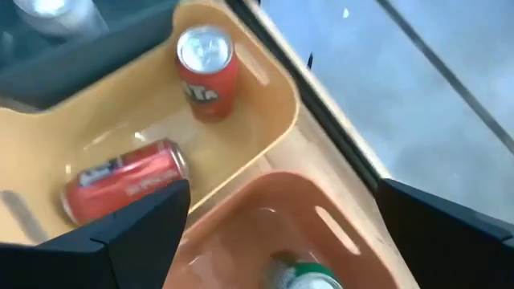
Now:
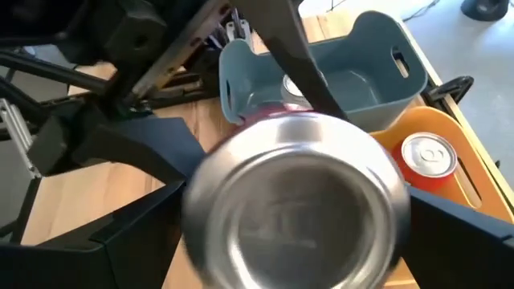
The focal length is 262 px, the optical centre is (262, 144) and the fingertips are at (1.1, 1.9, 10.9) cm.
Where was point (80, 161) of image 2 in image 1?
out of view
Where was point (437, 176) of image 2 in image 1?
[218, 70]
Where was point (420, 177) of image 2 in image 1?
[206, 77]
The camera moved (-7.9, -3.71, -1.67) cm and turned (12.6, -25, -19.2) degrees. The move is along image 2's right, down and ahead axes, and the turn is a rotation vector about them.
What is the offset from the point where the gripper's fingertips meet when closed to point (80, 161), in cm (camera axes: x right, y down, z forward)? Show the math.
Same point in image 1: out of view, so can't triangulate
Depth ~ 12.0 cm
Right of the camera = (x - centre x) * depth / focal length = (80 - 262) * 12.0 / 262 = -8.3 cm
Down from the camera = (y - centre y) * depth / focal length = (161 - 144) * 12.0 / 262 = 0.8 cm
Offset = (right, down, depth) - fingertips = (-8.3, 0.8, 12.0) - (1.1, 1.9, 10.9) = (-9.4, -1.1, 1.1) cm
Would the fingertips close on that exact spot? no
